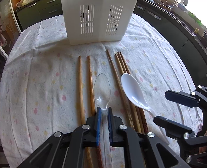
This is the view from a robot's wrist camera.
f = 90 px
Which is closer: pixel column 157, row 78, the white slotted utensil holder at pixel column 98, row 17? The white slotted utensil holder at pixel column 98, row 17 is in front.
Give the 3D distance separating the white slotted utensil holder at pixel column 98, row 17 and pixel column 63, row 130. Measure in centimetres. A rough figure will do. Approximately 20 centimetres.
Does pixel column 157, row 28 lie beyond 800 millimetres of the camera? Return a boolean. false
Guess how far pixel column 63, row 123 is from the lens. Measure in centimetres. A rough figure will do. Estimated at 12 centimetres.
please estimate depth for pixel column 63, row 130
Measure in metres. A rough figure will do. It's roughly 0.11 metres from the lens.
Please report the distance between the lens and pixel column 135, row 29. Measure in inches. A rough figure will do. The camera is 10 inches from pixel column 135, row 29.
